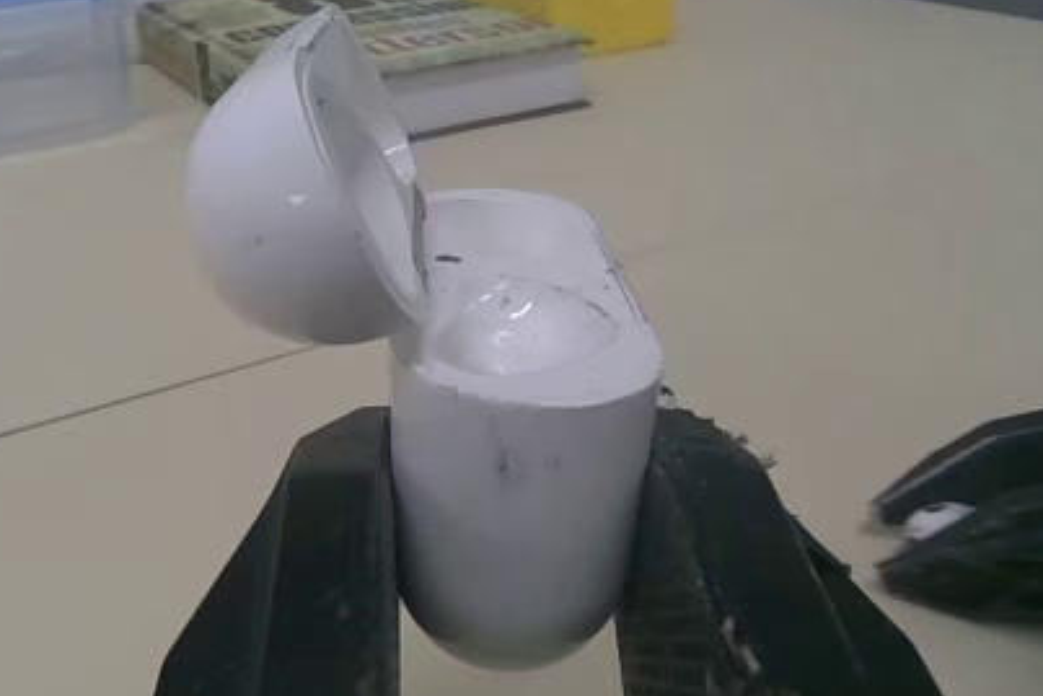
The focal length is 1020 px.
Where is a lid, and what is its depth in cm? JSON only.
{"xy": [304, 200], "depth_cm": 6.6}
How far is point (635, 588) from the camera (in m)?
0.079
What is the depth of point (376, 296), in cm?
7.1
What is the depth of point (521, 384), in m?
0.072
